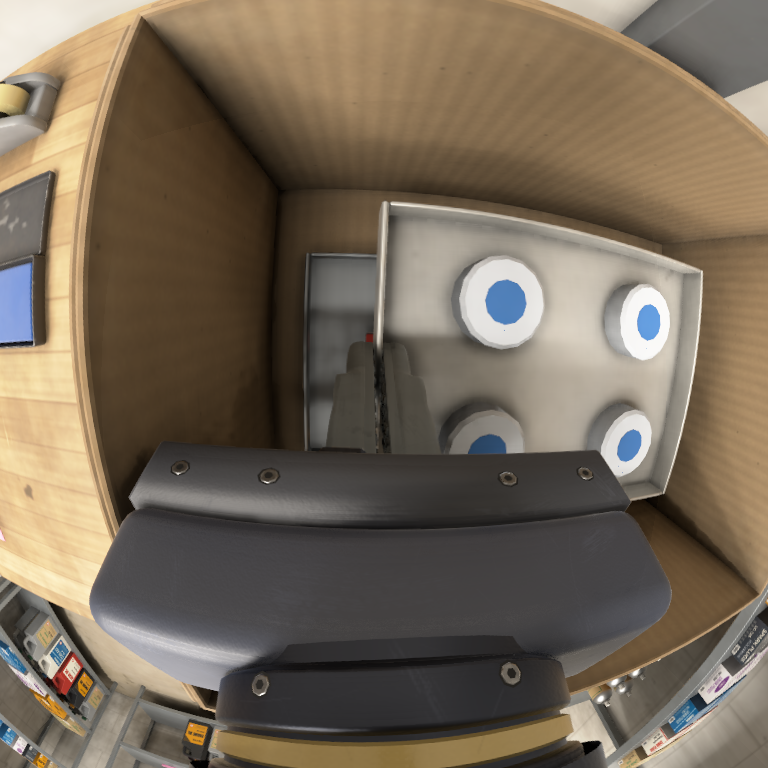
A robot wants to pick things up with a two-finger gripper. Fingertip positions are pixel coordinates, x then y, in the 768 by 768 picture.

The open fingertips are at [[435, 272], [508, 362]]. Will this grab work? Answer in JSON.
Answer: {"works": false, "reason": "blocked"}

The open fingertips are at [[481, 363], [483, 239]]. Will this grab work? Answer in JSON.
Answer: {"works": true}

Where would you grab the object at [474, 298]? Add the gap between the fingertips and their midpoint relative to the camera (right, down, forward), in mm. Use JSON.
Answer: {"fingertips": [[486, 245], [501, 356]], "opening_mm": 54, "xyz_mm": [52, -39, 160]}

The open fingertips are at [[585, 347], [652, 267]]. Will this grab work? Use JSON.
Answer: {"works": false, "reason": "blocked"}

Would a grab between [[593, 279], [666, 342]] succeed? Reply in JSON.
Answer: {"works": true}

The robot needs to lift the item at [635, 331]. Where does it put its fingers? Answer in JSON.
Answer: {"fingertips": [[574, 331], [674, 299]]}

